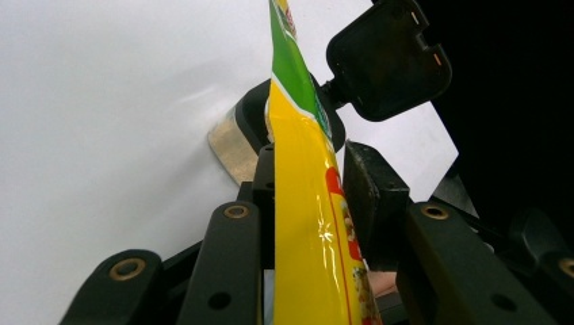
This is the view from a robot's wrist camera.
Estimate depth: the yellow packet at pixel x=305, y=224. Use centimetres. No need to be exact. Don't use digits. Eight centimetres.
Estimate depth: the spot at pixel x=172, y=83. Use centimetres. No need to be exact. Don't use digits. Twenty-five centimetres.
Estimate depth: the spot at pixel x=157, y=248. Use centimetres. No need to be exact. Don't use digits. Twenty-two centimetres.
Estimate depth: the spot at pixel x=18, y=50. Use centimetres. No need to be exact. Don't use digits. Twenty centimetres.
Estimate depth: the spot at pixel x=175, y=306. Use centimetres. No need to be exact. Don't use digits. Seven centimetres.
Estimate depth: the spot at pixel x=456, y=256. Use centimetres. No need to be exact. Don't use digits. Six centimetres.
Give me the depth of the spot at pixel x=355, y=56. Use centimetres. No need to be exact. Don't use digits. Twenty-one centimetres.
